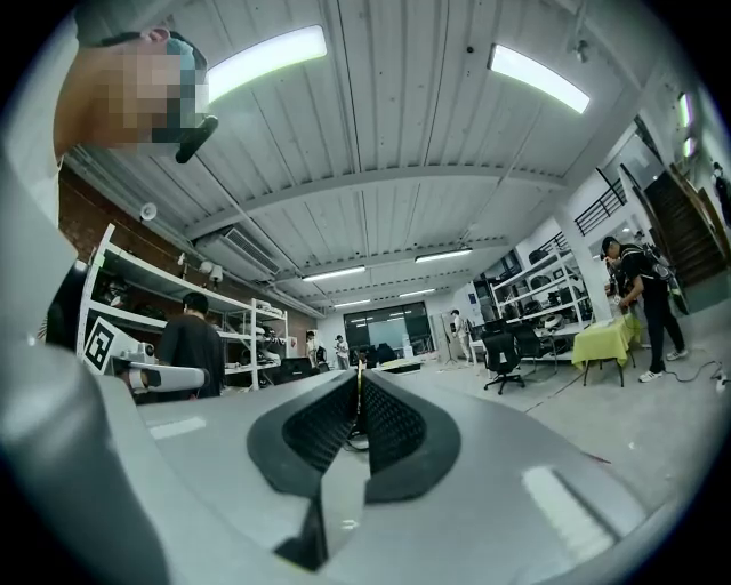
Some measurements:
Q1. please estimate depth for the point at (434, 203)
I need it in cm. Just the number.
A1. 235

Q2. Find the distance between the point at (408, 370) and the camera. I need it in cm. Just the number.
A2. 195

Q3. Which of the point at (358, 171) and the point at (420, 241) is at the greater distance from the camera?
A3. point at (420, 241)

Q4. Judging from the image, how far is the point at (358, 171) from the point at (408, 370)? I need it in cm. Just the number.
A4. 238

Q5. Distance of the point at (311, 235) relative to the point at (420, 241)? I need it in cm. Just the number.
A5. 211

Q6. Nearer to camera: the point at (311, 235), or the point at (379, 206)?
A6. point at (379, 206)

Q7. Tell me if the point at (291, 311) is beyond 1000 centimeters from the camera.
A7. no

